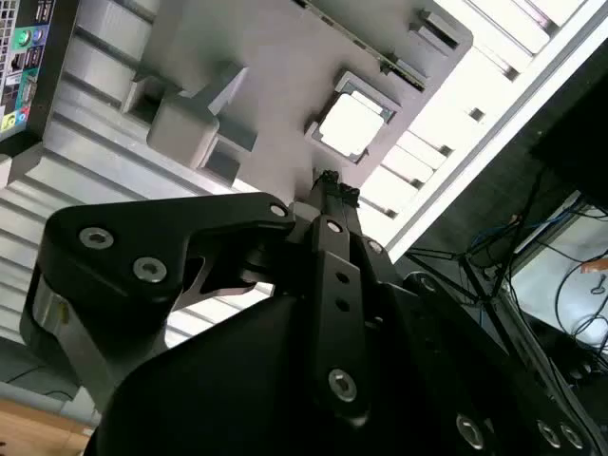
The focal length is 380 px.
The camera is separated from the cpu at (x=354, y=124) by 12.3 in.
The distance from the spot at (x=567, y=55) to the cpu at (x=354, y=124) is 7.0 in.
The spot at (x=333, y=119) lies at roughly 12.2 in from the camera.
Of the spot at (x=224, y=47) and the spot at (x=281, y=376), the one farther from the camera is the spot at (x=224, y=47).
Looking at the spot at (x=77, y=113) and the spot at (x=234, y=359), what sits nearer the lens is the spot at (x=234, y=359).
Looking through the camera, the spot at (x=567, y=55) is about 11.8 in away.
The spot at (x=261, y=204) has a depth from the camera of 4.4 in.
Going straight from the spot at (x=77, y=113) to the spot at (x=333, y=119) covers 9.0 in.
